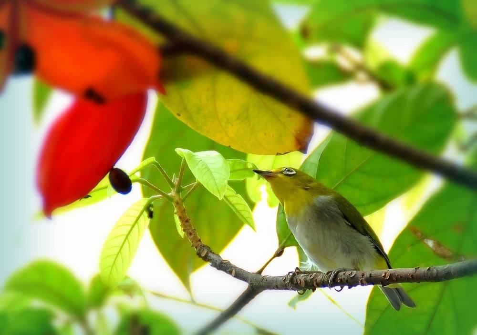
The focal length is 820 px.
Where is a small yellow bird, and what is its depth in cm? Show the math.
Pixel: (330, 228)
Endpoints: (253, 170), (415, 306)
Span in pixels = sqrt((415 - 253)**2 + (306 - 170)**2) = 212 px
Actual span ~ 10.5 cm
Depth = focal length * actual span / span in pixels = 820 * 10.5 / 212 = 40.6 cm
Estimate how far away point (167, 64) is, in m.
0.19
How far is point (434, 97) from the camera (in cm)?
18.6
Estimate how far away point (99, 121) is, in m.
0.21
